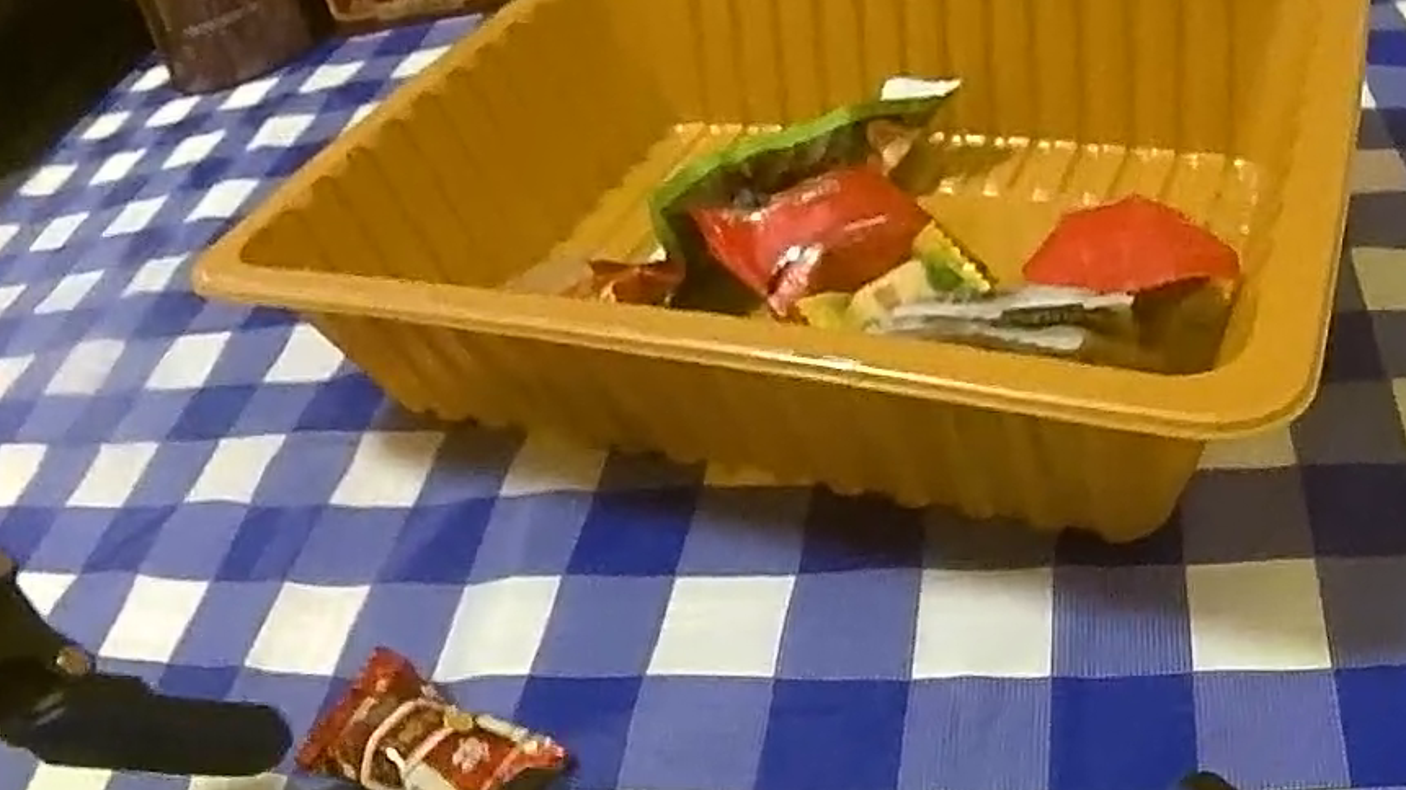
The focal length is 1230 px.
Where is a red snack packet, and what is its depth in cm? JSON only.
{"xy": [1135, 242], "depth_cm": 26.6}
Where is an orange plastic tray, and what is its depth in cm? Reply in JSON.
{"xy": [1191, 74], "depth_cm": 34.2}
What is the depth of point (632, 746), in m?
0.238
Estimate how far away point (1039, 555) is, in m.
0.256
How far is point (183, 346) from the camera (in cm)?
38.2
